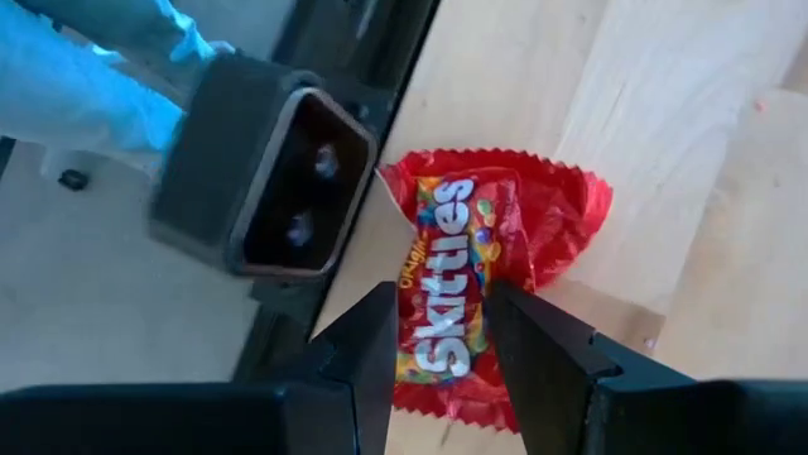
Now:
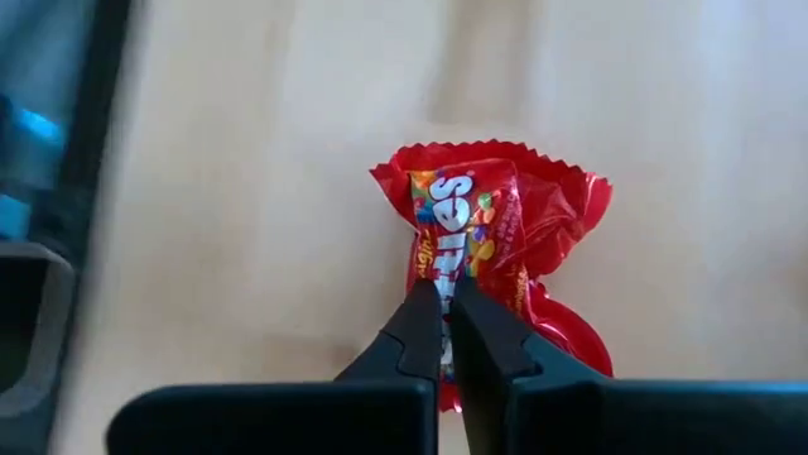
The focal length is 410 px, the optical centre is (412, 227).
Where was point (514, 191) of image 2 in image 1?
moved
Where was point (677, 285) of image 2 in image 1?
out of view
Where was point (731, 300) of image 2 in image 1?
out of view
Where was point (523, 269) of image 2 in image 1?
moved
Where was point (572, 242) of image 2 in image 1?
moved
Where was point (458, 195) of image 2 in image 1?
moved
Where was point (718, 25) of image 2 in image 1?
out of view
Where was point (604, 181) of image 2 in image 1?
moved
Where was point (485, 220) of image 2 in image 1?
moved
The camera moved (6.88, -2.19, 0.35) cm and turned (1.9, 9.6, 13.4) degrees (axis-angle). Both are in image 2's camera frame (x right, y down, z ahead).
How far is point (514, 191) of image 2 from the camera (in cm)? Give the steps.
In image 1: it moved, so can't triangulate
Estimated depth ≈ 10.1 cm
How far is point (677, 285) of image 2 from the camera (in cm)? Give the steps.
In image 1: out of view, so can't triangulate
Estimated depth ≈ 11.5 cm
